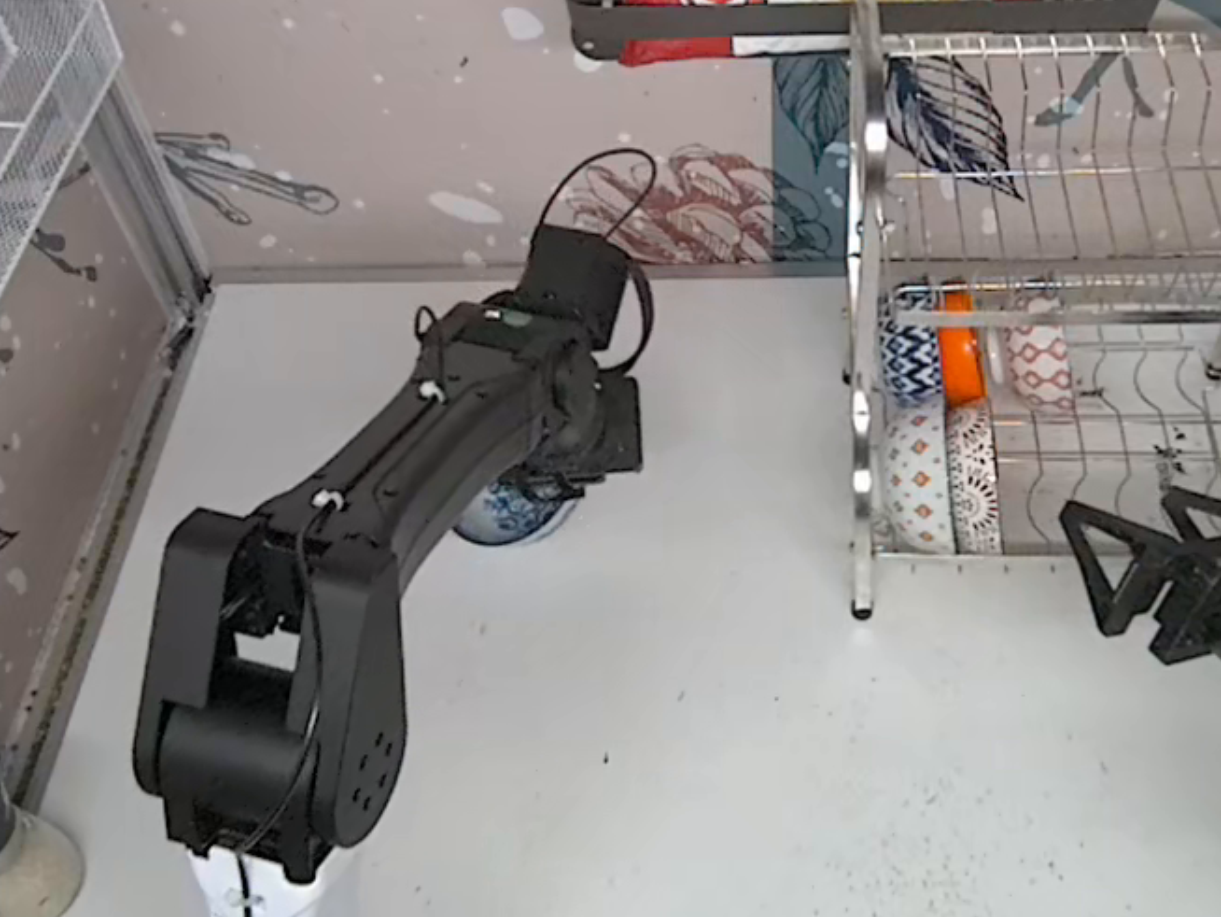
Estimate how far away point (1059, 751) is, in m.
0.942
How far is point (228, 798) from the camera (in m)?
0.538
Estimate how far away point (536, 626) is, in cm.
100.9
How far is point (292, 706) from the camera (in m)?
0.538
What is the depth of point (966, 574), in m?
0.974
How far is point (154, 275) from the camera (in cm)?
125.4
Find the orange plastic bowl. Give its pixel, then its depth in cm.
(964, 374), 101.3 cm
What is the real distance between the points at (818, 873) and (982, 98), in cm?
65.3
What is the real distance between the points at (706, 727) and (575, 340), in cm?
34.3
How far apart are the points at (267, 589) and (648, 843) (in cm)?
40.3
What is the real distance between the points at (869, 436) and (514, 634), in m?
0.305
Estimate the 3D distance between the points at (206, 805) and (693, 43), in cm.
57.9
